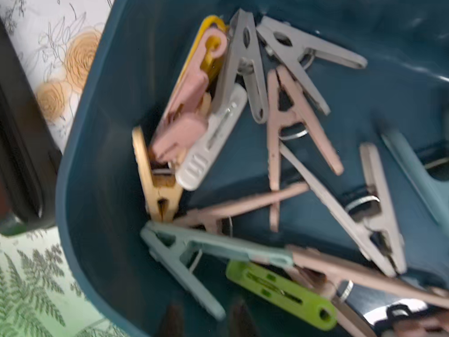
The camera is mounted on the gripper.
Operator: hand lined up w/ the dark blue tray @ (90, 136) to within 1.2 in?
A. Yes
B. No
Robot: B.
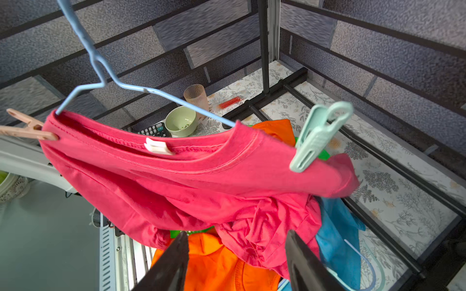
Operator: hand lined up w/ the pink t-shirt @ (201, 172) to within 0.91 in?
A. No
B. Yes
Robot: A.
